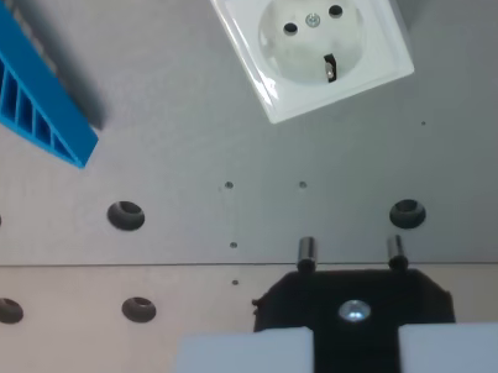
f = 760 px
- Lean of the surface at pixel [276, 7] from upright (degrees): 36 deg
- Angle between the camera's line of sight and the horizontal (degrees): 57 deg
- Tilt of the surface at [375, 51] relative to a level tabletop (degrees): 3 deg
